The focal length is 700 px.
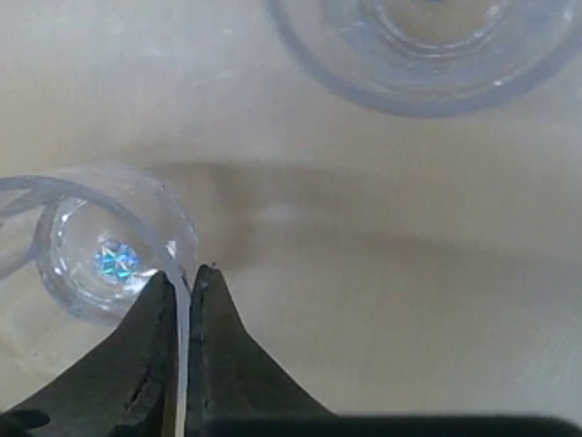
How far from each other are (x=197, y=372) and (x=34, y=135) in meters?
0.16

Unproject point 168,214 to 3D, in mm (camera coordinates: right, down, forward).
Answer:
(-38, -1, 215)

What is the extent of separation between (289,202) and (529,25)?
0.08m

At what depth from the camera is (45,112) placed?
0.22 meters

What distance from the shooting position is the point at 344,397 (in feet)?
0.71

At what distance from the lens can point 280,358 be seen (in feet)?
0.72

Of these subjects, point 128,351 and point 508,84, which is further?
point 508,84

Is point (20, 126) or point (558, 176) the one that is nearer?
point (558, 176)

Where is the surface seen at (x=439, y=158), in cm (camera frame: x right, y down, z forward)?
(4.0, -1.7, 19.7)

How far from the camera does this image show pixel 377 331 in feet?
0.69

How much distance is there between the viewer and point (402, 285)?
0.678ft

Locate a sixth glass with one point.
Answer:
(25, 280)

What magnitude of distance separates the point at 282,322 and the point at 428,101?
0.259 ft

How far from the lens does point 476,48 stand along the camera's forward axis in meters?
0.19

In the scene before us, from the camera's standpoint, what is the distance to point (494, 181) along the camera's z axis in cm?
19.5

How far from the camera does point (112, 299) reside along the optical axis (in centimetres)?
22.4

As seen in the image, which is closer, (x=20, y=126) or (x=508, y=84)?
(x=508, y=84)

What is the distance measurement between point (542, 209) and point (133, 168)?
0.12 metres
